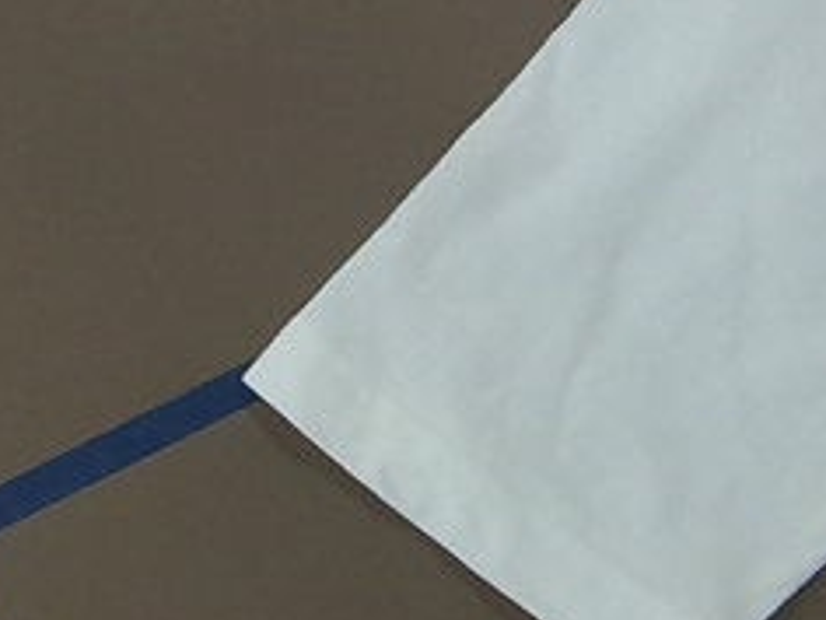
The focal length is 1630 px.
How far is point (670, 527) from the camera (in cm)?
38.9
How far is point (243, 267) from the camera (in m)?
0.405
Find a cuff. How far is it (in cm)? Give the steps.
Location: (481, 516)
Edges: (460, 557), (515, 485)
Apparent size = √((515 − 460)² + (557 − 485)²) = 91 px
Real size ≈ 2.2 cm
Depth = focal length × real size ÷ apparent size = 1630 × 2.2 ÷ 91 = 39.4 cm
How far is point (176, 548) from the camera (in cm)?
39.1
